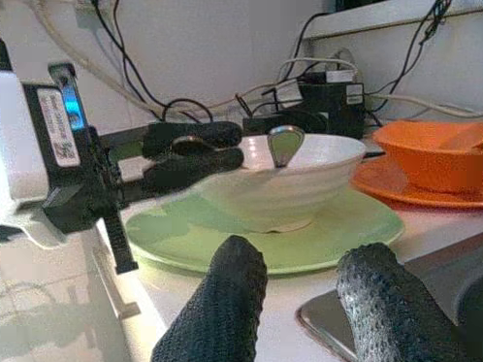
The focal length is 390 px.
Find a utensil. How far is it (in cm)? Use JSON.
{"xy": [285, 140], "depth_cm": 24.2}
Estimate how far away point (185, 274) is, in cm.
27.4
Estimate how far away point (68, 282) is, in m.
0.802
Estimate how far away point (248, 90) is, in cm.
81.9
